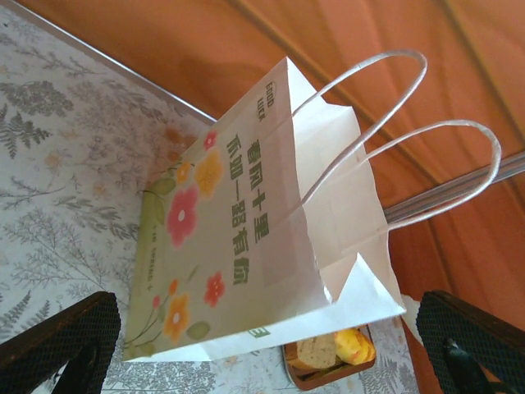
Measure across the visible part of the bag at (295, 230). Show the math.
Real size ≈ 23.3 cm
Edges: (206, 136), (379, 318)
Size in pixels = √((379 - 206)² + (318 - 136)²) = 251 px
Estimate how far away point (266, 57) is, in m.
0.532
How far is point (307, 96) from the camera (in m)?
0.280
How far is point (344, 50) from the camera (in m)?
0.528
